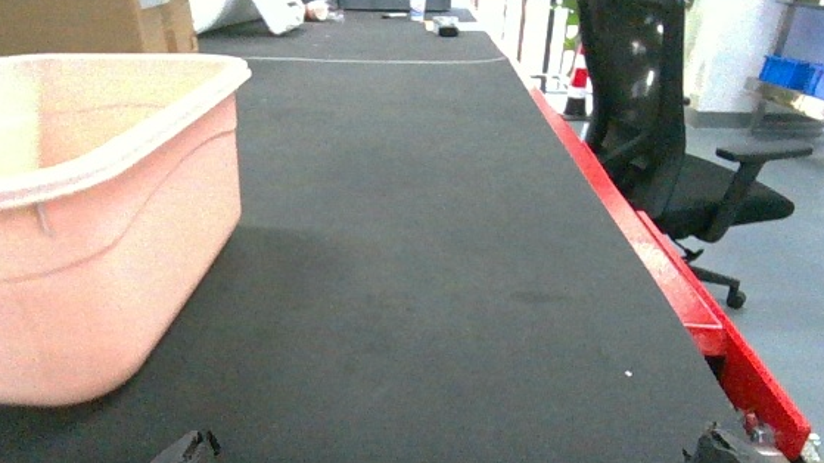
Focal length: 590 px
side offset from the fingertips to the box at (62, 229): Left by 16.4 cm.
remaining stroke from the jaw tips to the box at (62, 229): 17.4 cm.
